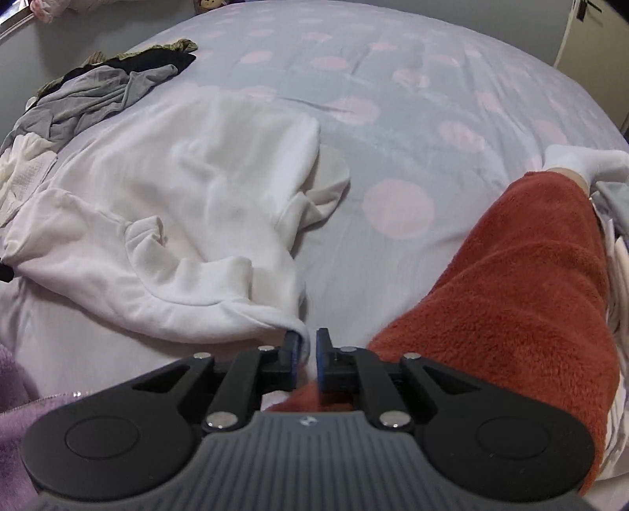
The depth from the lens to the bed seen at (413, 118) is 331 millimetres.
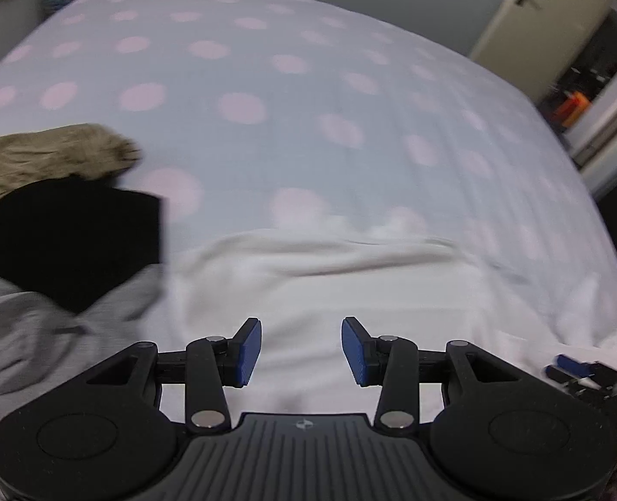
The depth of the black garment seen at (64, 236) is 212 millimetres.
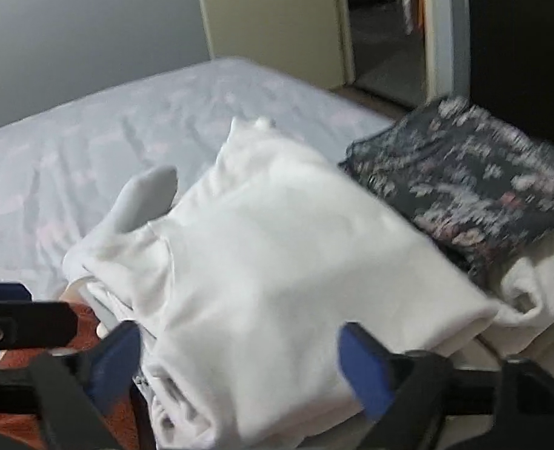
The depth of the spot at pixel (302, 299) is 280 millimetres.
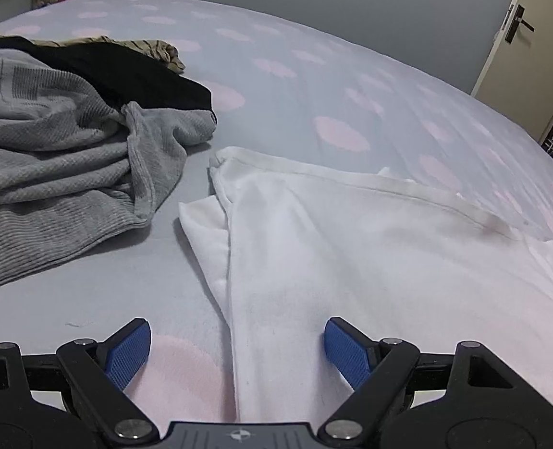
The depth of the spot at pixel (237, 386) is 141 millimetres.
